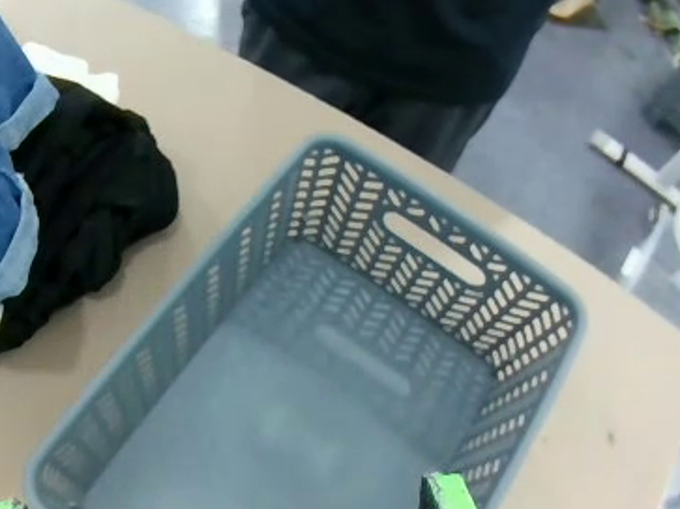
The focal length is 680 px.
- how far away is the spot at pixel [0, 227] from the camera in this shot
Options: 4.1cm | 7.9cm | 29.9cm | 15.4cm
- 29.9cm
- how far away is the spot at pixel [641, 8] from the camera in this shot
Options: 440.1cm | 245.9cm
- 245.9cm
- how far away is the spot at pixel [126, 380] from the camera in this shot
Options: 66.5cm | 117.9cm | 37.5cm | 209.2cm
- 37.5cm
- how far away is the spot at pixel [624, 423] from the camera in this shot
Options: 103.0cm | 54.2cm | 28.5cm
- 54.2cm
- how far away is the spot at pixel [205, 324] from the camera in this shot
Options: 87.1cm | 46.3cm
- 46.3cm
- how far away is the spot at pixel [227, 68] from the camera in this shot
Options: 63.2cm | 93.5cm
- 63.2cm
